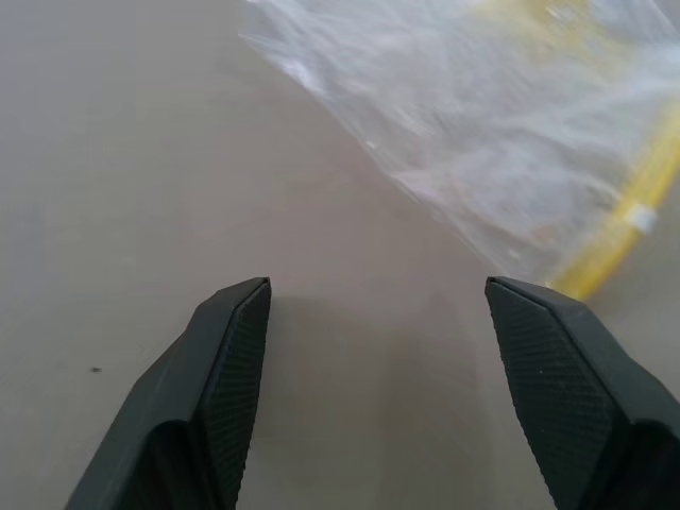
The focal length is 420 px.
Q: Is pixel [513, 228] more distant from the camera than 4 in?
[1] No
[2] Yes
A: 2
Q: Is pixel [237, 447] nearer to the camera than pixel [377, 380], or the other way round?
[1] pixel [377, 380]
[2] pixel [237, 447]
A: 2
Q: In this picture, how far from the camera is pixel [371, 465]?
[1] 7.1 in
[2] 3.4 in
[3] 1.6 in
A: 2
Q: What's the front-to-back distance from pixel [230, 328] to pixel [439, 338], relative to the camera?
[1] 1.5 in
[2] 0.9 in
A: 1
